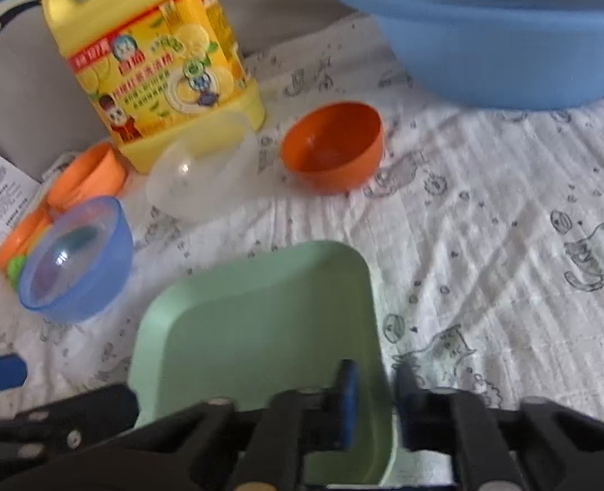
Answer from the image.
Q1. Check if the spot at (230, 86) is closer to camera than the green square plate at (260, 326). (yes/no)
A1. no

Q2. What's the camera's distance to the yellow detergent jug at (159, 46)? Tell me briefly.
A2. 29.6 cm or so.

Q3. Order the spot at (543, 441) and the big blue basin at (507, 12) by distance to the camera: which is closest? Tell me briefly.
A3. Looks like the spot at (543, 441).

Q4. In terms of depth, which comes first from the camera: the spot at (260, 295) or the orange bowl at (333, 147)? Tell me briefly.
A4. Pretty sure it's the spot at (260, 295).

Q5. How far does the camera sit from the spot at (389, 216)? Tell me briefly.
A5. The spot at (389, 216) sits about 23.7 cm away.

